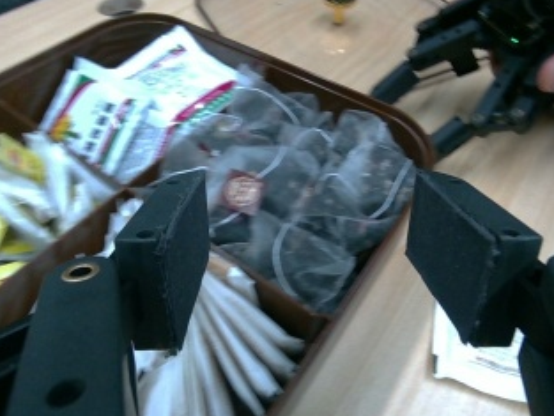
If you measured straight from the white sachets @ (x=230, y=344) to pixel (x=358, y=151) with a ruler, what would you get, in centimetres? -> Somewhere around 12.0 centimetres.
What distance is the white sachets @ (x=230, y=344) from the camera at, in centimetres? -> Looks like 14.8 centimetres.
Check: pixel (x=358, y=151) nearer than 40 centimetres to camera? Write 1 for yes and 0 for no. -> 1
